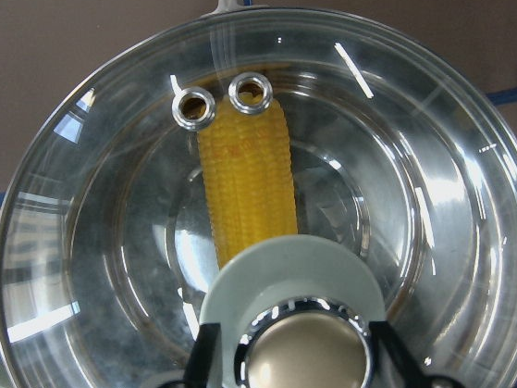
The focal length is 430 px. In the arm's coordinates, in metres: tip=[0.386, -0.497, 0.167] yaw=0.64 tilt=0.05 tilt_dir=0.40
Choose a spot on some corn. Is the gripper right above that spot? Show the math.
Corn: at (243, 148)
Spot straight below the gripper: (293, 344)
Offset right in the picture ≈ -0.016 m
Offset up in the picture ≈ 0.072 m
Picture right, in the arm's axes = (cos(yaw), sin(yaw)) = (cos(0.64), sin(0.64)) = (0.802, 0.597)
Picture up, in the arm's axes = (-sin(yaw), cos(yaw)) = (-0.597, 0.802)
Move = offset right · picture right + offset up · picture up = -0.016 · (0.802, 0.597) + 0.072 · (-0.597, 0.802) = (-0.056, 0.048) m
New position = tip + move = (0.386, -0.497) + (-0.056, 0.048) = (0.330, -0.449) m
Distance to move = √((-0.056)² + 0.048²) = 0.074 m
Lined up (within 0.02 m)? 0.074 ≥ 0.02, so no
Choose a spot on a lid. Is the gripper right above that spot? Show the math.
Lid: at (410, 169)
Spot straight below the gripper: (293, 344)
Offset right in the picture ≈ 0.082 m
Offset up in the picture ≈ 0.058 m
Picture right, in the arm's axes = (cos(yaw), sin(yaw)) = (cos(0.64), sin(0.64)) = (0.802, 0.597)
Picture up, in the arm's axes = (-sin(yaw), cos(yaw)) = (-0.597, 0.802)
Move = offset right · picture right + offset up · picture up = 0.082 · (0.802, 0.597) + 0.058 · (-0.597, 0.802) = (0.031, 0.095) m
New position = tip + move = (0.386, -0.497) + (0.031, 0.095) = (0.417, -0.402) m
Distance to move = √(0.031² + 0.095²) = 0.100 m
Lined up (within 0.02 m)? 0.100 ≥ 0.02, so no
